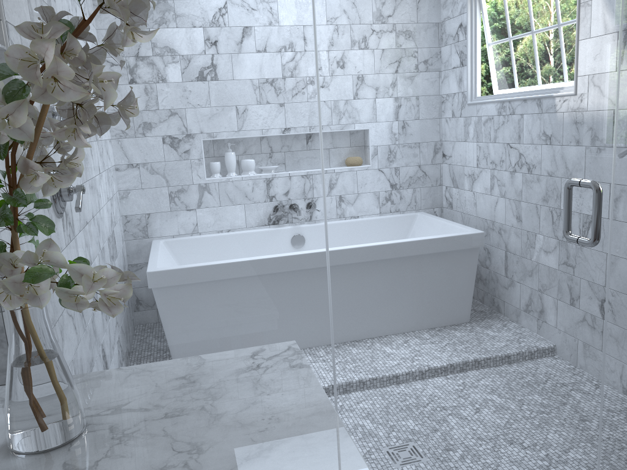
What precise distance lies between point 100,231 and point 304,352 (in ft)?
6.51

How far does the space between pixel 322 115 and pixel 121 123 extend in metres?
2.04

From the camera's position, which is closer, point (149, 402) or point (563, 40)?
point (149, 402)

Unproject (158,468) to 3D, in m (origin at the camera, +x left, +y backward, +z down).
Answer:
(0.23, -0.80, 0.34)

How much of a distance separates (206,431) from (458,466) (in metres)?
2.61

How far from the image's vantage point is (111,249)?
4.75m

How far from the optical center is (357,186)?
17.4ft

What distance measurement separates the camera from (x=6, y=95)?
0.70 m

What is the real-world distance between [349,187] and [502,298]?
5.78ft

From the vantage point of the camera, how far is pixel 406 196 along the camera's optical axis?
531cm

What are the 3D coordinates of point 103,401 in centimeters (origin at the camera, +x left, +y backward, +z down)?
(39, -101, 31)

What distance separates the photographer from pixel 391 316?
4303mm

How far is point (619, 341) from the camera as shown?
3786 millimetres

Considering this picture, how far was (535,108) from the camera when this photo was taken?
464cm

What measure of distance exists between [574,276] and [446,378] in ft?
4.14

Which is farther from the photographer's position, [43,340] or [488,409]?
[488,409]

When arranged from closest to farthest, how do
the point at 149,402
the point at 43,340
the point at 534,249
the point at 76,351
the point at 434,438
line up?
the point at 43,340 < the point at 149,402 < the point at 434,438 < the point at 76,351 < the point at 534,249

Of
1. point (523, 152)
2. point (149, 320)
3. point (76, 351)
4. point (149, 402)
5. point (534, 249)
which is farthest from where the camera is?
point (149, 320)

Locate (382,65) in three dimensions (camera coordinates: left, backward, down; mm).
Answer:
(-709, -5587, -1742)

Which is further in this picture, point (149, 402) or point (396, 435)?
point (396, 435)

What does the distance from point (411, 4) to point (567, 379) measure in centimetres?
400

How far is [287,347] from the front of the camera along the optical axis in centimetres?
121

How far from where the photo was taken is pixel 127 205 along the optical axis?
17.6 feet
